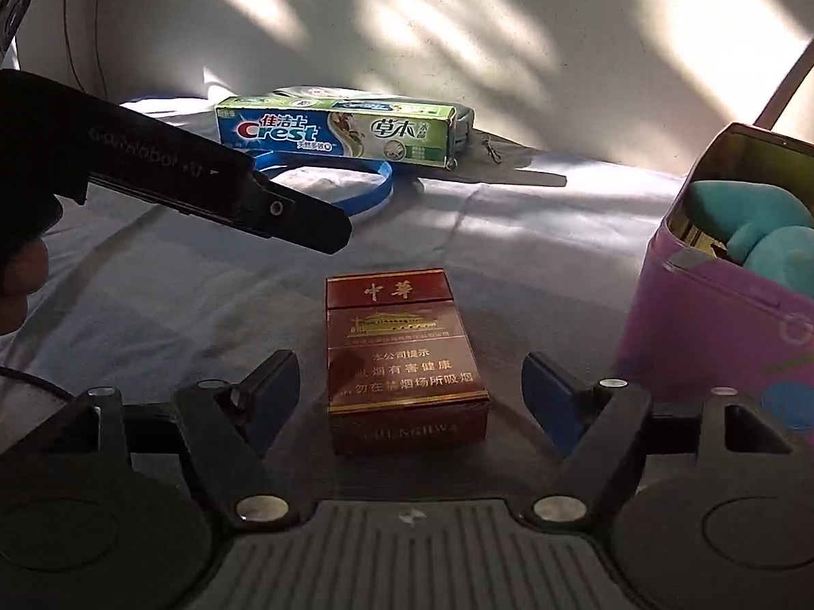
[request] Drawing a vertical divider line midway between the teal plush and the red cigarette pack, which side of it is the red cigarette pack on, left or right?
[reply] left
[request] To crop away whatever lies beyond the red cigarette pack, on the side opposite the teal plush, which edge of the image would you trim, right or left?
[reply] left
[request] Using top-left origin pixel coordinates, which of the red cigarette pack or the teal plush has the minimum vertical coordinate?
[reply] the teal plush
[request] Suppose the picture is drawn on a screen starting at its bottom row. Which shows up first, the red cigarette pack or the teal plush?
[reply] the red cigarette pack
